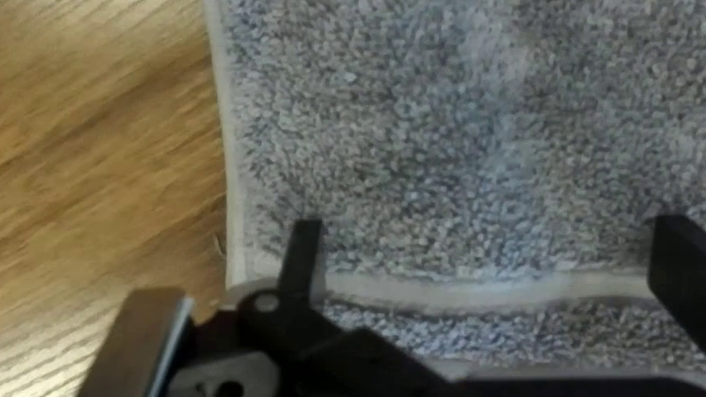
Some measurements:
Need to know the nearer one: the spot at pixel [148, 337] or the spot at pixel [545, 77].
the spot at pixel [148, 337]
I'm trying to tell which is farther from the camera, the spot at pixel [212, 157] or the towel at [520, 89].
the spot at pixel [212, 157]
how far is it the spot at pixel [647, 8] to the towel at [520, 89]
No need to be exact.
4 cm
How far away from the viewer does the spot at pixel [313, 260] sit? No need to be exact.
14 cm
